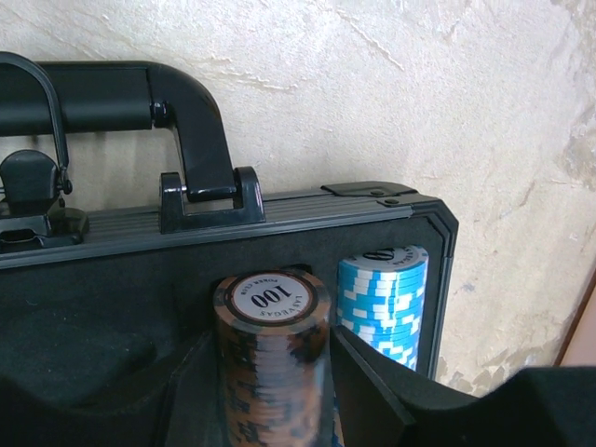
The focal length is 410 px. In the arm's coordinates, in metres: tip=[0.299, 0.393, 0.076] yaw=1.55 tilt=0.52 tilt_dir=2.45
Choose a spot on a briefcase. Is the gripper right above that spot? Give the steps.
Briefcase: pixel (47, 320)
Spot straight below the gripper: (273, 328)
Gap right in the image ≈ -0.078 m
Gap up in the image ≈ 0.000 m
Image right, in the arm's axes = (cos(yaw), sin(yaw)) = (cos(1.55), sin(1.55)) = (0.021, 1.000)
Image up, in the arm's axes = (-sin(yaw), cos(yaw)) = (-1.000, 0.021)
Move = gap right · image right + gap up · image up = -0.078 · (0.021, 1.000) + 0.000 · (-1.000, 0.021) = (-0.002, -0.078) m
New position = tip + move = (0.299, 0.393) + (-0.002, -0.078) = (0.297, 0.315) m
Length of the move = √((-0.002)² + (-0.078)²) = 0.078 m
Lined up (within 0.02 m)? 0.078 ≥ 0.02, so no
